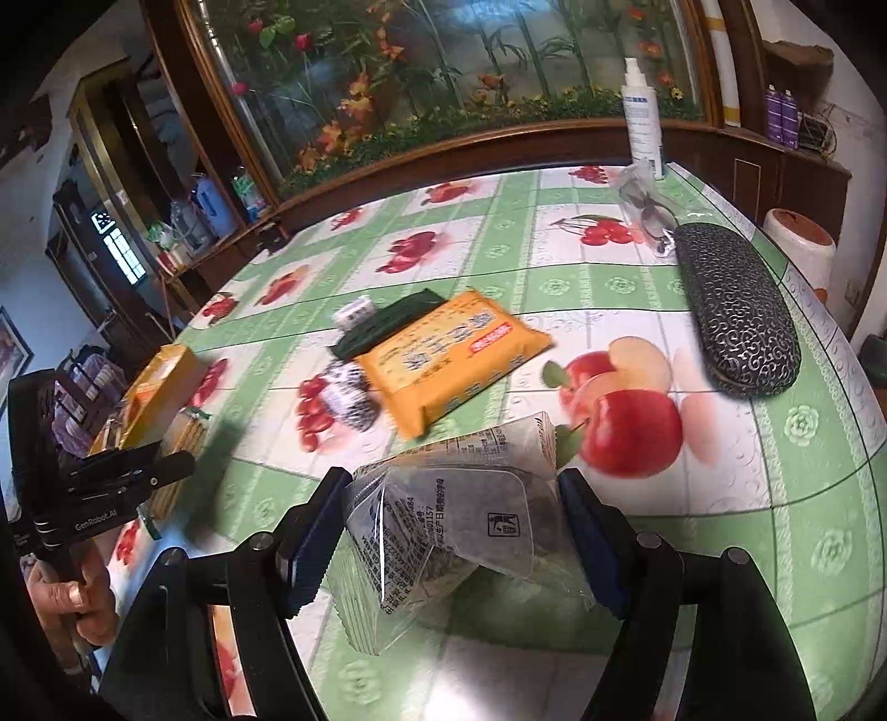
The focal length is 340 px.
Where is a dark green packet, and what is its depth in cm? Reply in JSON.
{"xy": [404, 311], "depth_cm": 25.3}
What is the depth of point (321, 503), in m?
0.087
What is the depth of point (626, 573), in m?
0.061
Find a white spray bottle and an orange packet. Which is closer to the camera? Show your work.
White spray bottle: pixel (648, 128), depth ≈ 28.6 cm
Orange packet: pixel (466, 344), depth ≈ 19.7 cm
Compare the depths: 19.7 < 28.6
Closer: orange packet
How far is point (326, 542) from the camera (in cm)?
8.2
